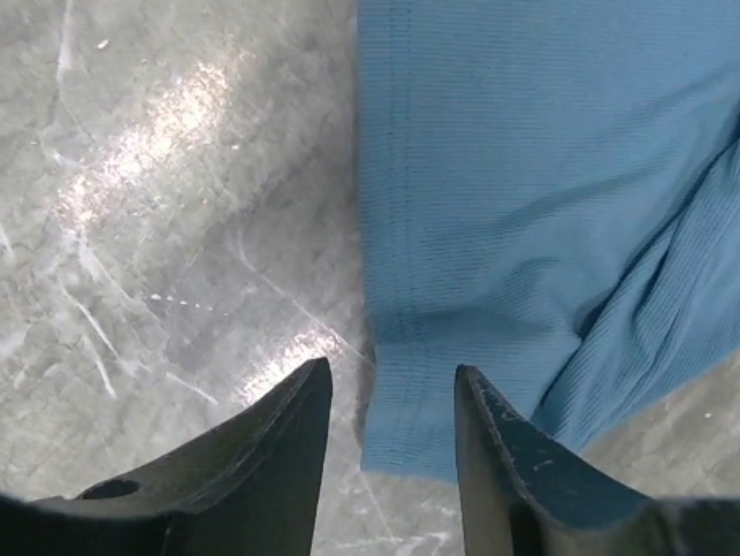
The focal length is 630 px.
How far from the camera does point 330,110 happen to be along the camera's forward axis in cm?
20.7

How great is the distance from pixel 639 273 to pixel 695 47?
0.081 m

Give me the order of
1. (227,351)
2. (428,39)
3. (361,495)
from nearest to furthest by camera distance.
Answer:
(428,39) → (227,351) → (361,495)

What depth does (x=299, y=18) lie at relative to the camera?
198 mm

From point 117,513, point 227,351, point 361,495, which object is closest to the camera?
point 117,513

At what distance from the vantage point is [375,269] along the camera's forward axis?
8.68 inches

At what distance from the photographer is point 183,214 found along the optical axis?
21.0 centimetres

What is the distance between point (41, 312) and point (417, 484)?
14.9 centimetres

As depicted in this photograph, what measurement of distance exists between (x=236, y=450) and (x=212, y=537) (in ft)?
0.082

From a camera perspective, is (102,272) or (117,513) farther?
(102,272)

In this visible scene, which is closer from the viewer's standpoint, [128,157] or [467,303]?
[128,157]

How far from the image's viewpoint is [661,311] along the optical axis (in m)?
0.235

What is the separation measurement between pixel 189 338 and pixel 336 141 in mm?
84

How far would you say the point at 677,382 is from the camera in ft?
0.811

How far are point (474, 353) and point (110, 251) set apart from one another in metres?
0.126

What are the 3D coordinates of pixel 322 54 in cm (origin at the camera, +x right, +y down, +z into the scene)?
(-1.5, -7.0, 20.2)

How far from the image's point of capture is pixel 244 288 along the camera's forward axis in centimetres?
21.9

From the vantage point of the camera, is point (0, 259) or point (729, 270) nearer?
point (0, 259)

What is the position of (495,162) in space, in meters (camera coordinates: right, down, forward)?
(0.043, -0.039, 0.214)

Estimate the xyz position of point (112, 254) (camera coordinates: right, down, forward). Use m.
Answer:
(-0.083, -0.007, 0.211)

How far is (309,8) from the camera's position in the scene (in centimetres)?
19.8

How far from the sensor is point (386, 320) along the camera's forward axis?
8.83 inches

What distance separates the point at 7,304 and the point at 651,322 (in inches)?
8.93
